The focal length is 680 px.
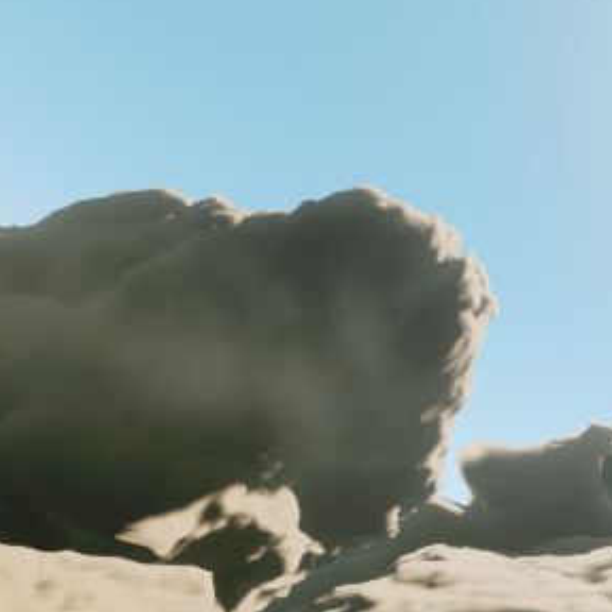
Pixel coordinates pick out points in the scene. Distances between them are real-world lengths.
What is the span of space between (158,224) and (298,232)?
17.0 metres

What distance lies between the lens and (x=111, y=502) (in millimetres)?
27460

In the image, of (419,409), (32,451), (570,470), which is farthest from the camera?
(570,470)

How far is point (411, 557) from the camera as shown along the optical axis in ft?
147

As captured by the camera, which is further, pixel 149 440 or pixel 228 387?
pixel 228 387

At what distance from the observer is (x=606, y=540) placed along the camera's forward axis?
148ft

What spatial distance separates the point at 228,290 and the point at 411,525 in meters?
29.9

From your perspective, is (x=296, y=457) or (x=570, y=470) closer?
(x=296, y=457)

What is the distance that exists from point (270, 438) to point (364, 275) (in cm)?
1154

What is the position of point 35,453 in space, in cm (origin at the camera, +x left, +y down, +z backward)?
(1088, 626, -2997)

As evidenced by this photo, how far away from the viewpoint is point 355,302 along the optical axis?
38436mm

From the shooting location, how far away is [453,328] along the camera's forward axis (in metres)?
41.0

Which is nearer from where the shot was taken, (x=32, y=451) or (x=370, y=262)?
(x=32, y=451)

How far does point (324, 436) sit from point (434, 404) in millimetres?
8319

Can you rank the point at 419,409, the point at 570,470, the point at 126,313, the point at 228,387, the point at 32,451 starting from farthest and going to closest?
the point at 570,470 → the point at 419,409 → the point at 126,313 → the point at 228,387 → the point at 32,451

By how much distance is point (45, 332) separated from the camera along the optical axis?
123 ft

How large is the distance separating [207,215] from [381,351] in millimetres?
17307

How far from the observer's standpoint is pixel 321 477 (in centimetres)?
4437

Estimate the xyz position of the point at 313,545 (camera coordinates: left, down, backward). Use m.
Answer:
(-0.58, 14.11, -39.32)

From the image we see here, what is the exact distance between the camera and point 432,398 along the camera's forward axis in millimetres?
44723

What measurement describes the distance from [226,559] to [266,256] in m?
15.4

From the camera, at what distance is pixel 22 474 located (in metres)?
29.6

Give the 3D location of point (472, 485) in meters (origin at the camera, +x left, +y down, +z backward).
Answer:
(-18.03, 19.45, -69.92)
